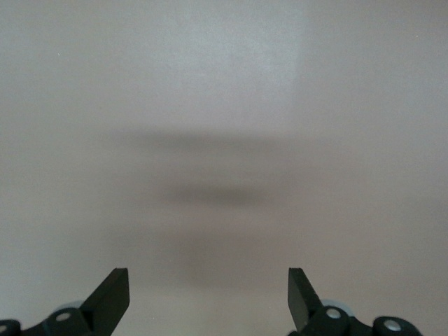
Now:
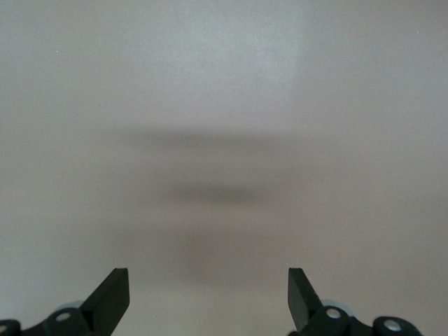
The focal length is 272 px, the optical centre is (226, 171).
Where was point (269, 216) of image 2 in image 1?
[269, 219]
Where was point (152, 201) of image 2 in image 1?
[152, 203]
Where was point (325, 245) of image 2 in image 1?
[325, 248]
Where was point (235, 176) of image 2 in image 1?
[235, 179]
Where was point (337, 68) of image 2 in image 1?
[337, 72]
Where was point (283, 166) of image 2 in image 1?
[283, 169]
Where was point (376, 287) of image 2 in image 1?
[376, 290]
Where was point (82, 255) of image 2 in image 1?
[82, 257]
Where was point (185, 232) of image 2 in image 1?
[185, 234]
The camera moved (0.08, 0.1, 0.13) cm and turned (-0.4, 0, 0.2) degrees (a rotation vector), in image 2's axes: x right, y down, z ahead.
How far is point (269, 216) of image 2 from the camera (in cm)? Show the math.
Same point in image 1: (269, 219)
Lens distortion: small
Corrected for the turn = (269, 219) rotated by (0.4, 0, -0.2) degrees = (269, 217)
Disparity in y = 217 − 216 = 1 px, too small to triangulate
Depth ≈ 51.1 cm
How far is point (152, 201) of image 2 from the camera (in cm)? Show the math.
Same point in image 1: (152, 203)
Lens distortion: small
Corrected for the turn = (152, 203) rotated by (0.4, 0, -0.2) degrees = (152, 201)
Disparity in x = 152 − 152 = 0 px, too small to triangulate
Depth ≈ 50.1 cm
